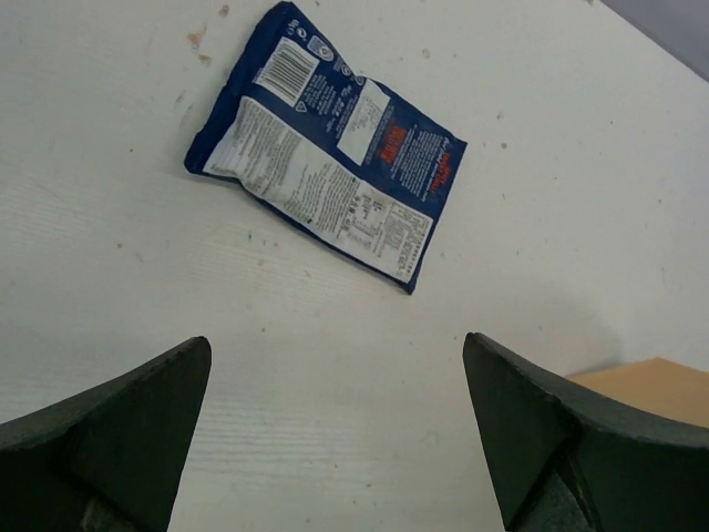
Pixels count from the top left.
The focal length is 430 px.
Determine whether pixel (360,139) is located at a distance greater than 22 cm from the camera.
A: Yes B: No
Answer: A
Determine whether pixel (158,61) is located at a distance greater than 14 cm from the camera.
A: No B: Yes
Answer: B
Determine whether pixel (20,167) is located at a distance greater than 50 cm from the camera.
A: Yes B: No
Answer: B
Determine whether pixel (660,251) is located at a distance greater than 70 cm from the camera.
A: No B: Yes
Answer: A
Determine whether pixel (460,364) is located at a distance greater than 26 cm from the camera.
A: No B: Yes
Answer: B
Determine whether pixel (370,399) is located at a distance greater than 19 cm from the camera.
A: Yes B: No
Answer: A
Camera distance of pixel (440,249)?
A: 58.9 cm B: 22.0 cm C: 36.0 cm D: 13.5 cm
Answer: C
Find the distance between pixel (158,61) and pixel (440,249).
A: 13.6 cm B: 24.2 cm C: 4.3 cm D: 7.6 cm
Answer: B
